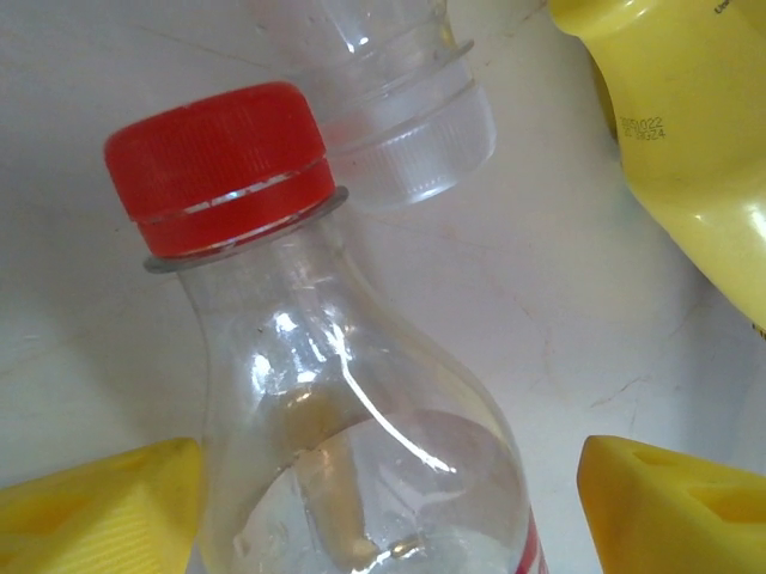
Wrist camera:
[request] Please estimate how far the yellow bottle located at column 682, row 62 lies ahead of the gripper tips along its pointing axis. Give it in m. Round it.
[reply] Roughly 0.07 m
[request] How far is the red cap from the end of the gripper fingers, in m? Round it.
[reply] Roughly 0.06 m
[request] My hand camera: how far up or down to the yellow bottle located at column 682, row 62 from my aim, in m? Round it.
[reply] Up by 0.07 m
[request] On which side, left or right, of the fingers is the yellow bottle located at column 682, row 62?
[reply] Right
